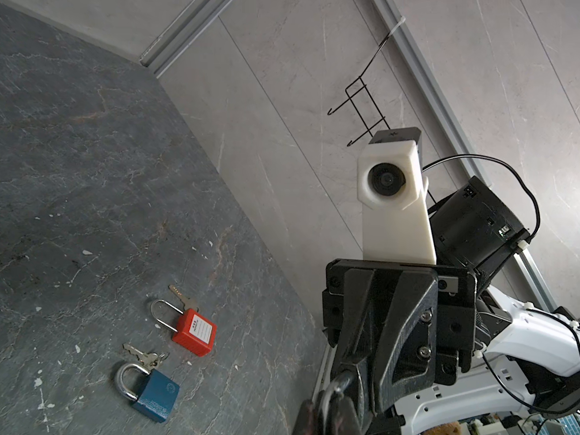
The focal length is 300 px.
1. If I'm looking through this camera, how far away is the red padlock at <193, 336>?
About 0.364 meters from the camera.
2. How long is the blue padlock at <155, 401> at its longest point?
Looks like 0.063 meters.
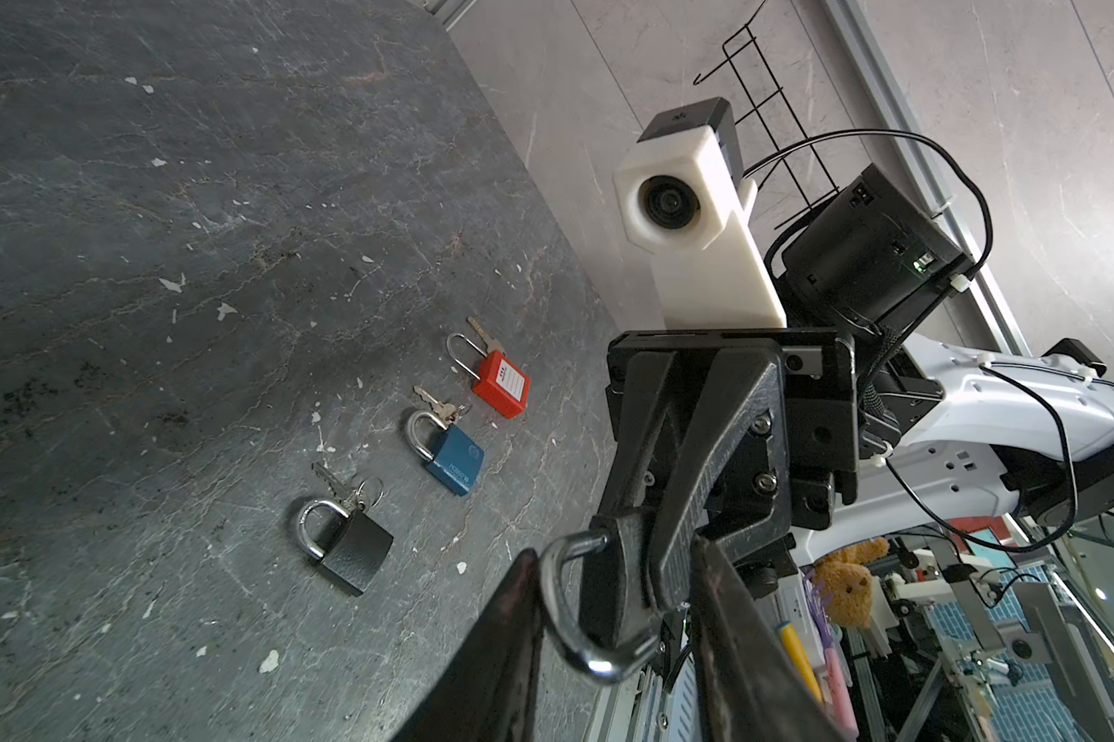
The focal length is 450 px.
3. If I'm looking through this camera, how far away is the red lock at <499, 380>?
About 0.389 meters from the camera.
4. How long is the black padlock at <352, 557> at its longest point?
Looks like 0.050 meters.
